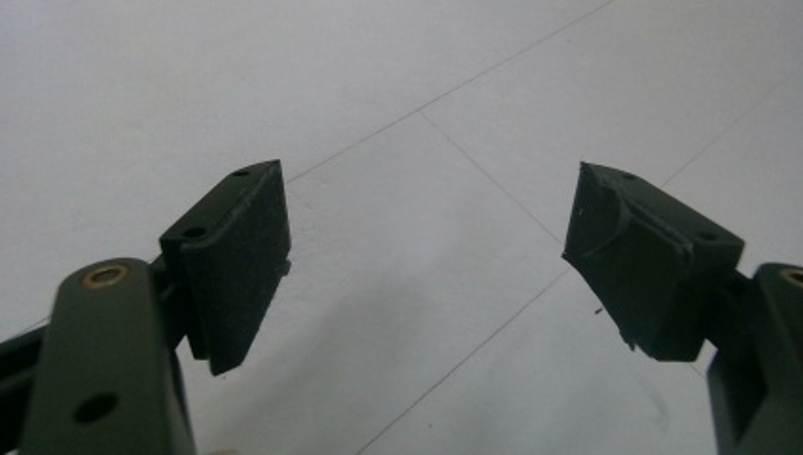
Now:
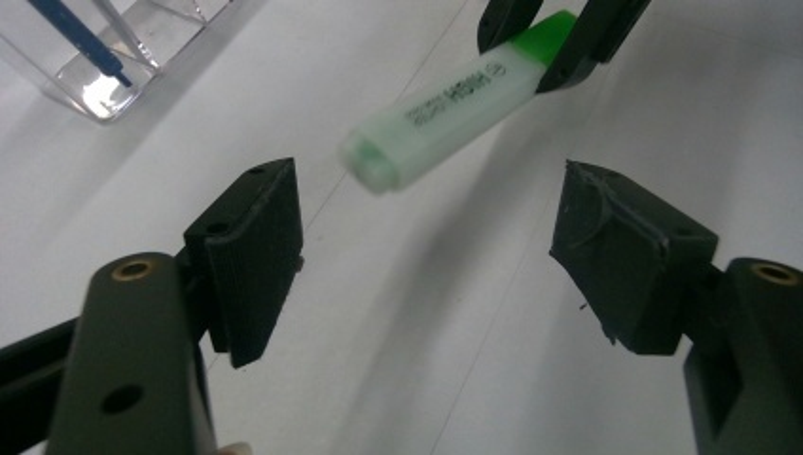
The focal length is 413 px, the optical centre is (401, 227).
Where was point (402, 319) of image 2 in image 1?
[632, 110]
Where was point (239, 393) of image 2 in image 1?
[481, 108]
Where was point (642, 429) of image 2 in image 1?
out of view
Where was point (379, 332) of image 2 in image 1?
[610, 111]
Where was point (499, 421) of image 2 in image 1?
[712, 200]
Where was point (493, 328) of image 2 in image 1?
[716, 141]
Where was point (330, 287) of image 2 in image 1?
[572, 71]
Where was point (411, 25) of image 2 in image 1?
out of view
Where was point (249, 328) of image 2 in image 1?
on the gripper
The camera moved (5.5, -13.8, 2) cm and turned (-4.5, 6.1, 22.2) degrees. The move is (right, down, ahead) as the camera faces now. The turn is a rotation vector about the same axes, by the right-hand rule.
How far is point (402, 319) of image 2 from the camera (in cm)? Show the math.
Same point in image 1: (632, 110)
Lens distortion: small
Corrected for the turn = (632, 110) rotated by (4.5, -6.1, -22.2) degrees = (519, 11)
Parallax in y = 11 − 319 = -308 px
Pixels from centre = 11 − 227 = -216 px
Depth = (focal length × move down − pixels from centre × move ahead) ÷ parallax = (413 × (-13.8) − (-216) × 2) ÷ (-308) = (-5699.4 − (-432)) ÷ (-308) = -5267.4 ÷ (-308) = 17.1 cm
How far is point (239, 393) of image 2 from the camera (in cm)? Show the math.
Same point in image 1: (481, 108)
Lens distortion: small
Corrected for the turn = (481, 108) rotated by (4.5, -6.1, -22.2) degrees = (381, 60)
Parallax in y = 60 − 393 = -333 px
Pixels from centre = 60 − 227 = -167 px
Depth = (focal length × move down − pixels from centre × move ahead) ÷ parallax = (413 × (-13.8) − (-167) × 2) ÷ (-333) = (-5699.4 − (-334)) ÷ (-333) = -5365.4 ÷ (-333) = 16.1 cm
